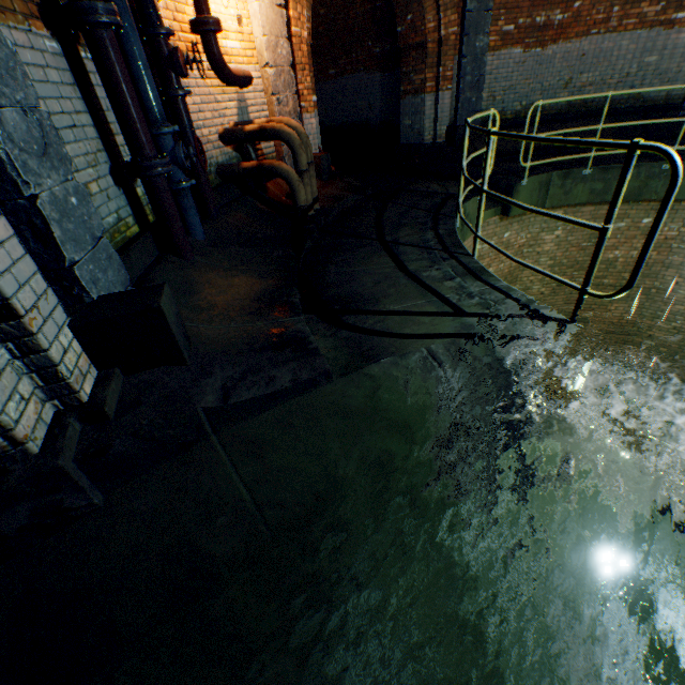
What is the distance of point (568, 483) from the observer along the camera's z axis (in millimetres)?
1902

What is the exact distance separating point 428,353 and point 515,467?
94 cm

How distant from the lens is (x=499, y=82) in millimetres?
8789

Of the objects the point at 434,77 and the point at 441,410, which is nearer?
the point at 441,410

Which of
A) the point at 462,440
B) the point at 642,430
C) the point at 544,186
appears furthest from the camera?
the point at 642,430

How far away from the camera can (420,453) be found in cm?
209

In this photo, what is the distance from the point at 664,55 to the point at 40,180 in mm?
12669

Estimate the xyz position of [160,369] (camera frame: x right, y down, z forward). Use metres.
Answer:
(-1.16, 0.17, 2.18)

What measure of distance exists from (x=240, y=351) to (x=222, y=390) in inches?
17.1

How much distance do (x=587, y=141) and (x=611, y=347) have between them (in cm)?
918

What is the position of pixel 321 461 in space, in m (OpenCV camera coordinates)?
(-0.12, 0.68, 1.95)

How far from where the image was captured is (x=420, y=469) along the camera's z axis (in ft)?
6.57

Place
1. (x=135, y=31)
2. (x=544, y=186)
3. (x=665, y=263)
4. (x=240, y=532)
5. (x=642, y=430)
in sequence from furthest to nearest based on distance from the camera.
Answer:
1. (x=642, y=430)
2. (x=665, y=263)
3. (x=544, y=186)
4. (x=135, y=31)
5. (x=240, y=532)

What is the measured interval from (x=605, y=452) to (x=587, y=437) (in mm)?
134

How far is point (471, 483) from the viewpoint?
1904mm

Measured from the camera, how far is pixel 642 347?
893 centimetres

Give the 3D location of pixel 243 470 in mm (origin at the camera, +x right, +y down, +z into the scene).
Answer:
(-558, 721, 1932)

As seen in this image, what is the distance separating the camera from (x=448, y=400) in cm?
224

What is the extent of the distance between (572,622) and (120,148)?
4628 mm

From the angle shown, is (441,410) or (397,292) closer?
(441,410)

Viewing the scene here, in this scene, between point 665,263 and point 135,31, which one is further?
point 665,263

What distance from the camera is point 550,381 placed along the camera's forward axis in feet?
8.36

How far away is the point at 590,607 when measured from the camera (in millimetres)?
1418
